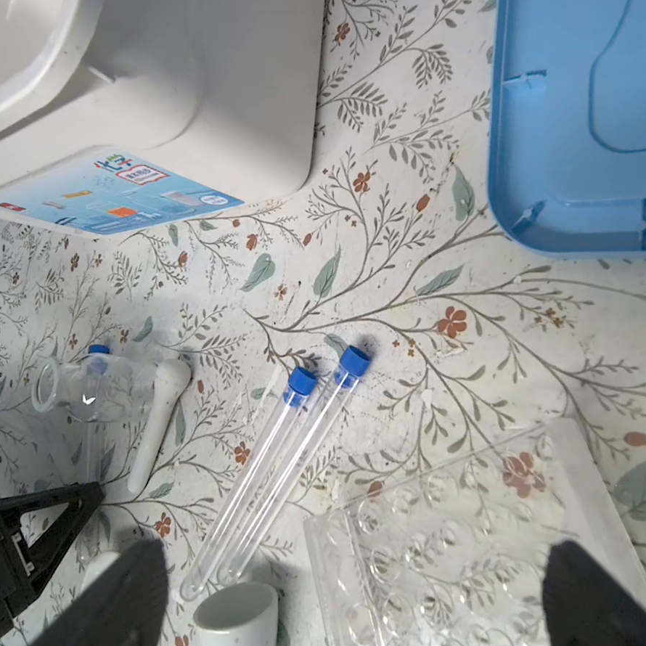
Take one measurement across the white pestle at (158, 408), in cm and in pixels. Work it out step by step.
True span ≈ 10.0 cm
Endpoints: (127, 484), (179, 360)
Span in the image = √((179 − 127)² + (484 − 360)²) = 134 px
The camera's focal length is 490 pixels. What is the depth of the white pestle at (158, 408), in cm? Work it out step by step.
Distance from the camera = focal length × true span / span in the image = 490 × 10.0 / 134 = 36.6 cm
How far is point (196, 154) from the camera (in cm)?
27.0
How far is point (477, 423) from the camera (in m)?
0.239
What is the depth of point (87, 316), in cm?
46.0
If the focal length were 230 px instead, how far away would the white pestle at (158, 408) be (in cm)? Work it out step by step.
Distance from the camera = focal length × true span / span in the image = 230 × 10.0 / 134 = 17.2 cm
